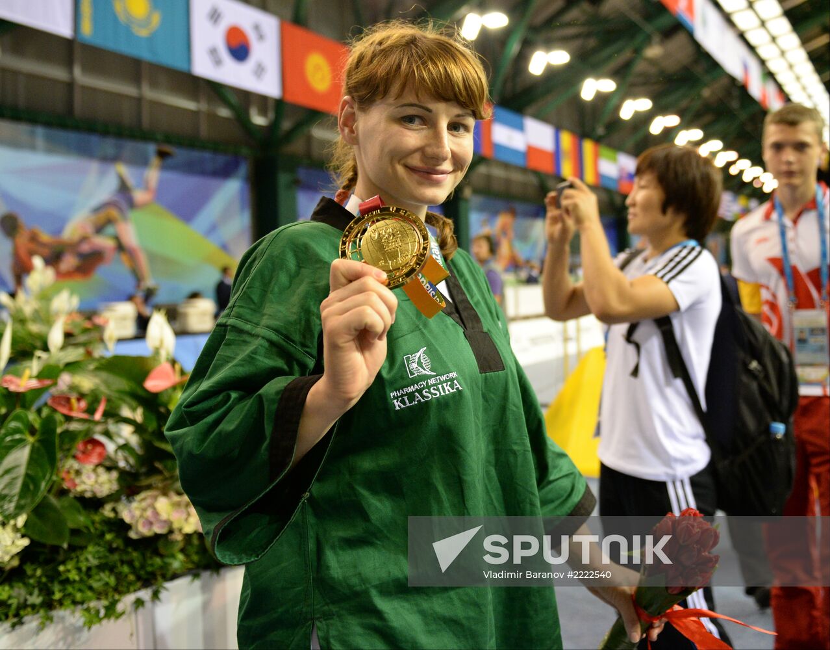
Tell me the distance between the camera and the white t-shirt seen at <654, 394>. 1.97 metres.
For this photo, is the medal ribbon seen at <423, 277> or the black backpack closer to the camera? That would be the medal ribbon.
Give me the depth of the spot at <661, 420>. Somewhere near 1.95 metres.
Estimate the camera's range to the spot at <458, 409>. I'd say 1.24 metres.
